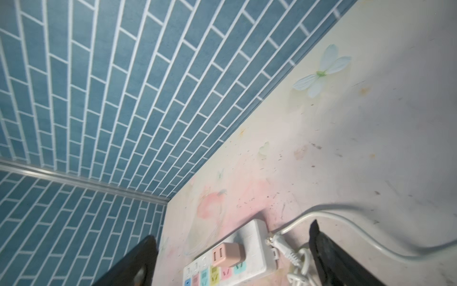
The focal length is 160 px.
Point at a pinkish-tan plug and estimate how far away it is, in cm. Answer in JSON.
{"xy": [229, 255], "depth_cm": 27.6}
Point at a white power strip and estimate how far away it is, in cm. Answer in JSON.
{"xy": [200, 274], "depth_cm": 38.5}
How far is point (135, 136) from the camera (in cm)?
59.6
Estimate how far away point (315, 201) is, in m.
0.256
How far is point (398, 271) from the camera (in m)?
0.163
